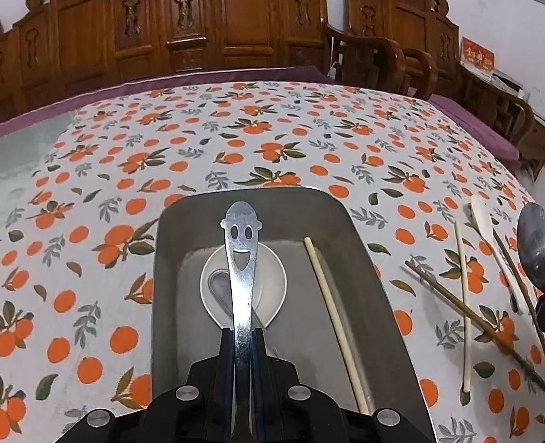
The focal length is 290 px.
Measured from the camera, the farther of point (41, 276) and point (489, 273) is point (489, 273).
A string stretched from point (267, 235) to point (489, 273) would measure nine inches.
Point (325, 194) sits eight inches from the camera.
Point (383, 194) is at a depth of twelve inches.
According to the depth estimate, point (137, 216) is ten inches from the camera.
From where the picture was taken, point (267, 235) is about nine inches away.
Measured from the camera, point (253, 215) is six inches away.
